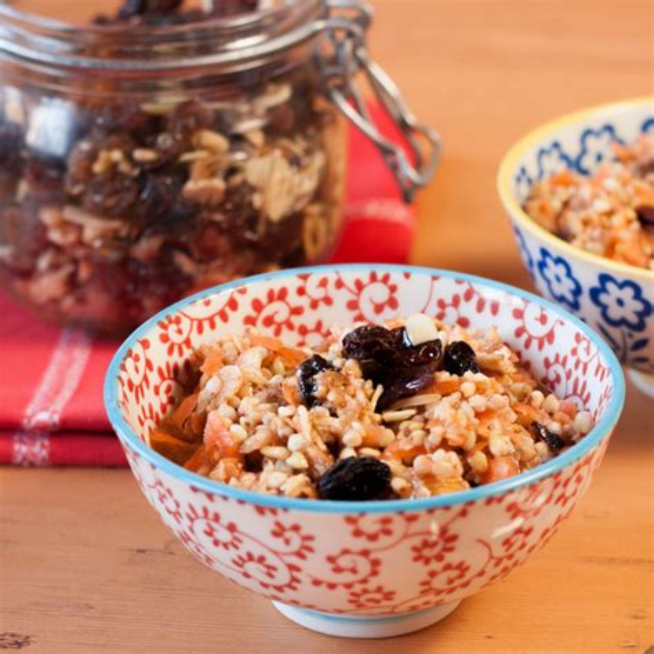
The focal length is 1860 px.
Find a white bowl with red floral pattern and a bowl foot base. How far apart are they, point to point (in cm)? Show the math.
White bowl with red floral pattern: pixel (374, 534), depth: about 40.8 cm
Bowl foot base: pixel (364, 622), depth: about 45.2 cm
Difference in the image plane: about 2.6 cm
Depth difference = 45.2 - 40.8 = 4.4 cm
Distance = sqrt(difference in the image plane^2 + depth difference^2) = sqrt(2.6^2 + 4.4^2) = 5.1 cm
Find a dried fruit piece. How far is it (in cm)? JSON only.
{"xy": [393, 360], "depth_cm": 46.2}
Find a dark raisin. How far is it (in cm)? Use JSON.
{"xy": [355, 479], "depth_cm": 42.4}
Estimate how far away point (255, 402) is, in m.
0.461
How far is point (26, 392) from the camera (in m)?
0.565
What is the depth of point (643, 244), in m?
0.555
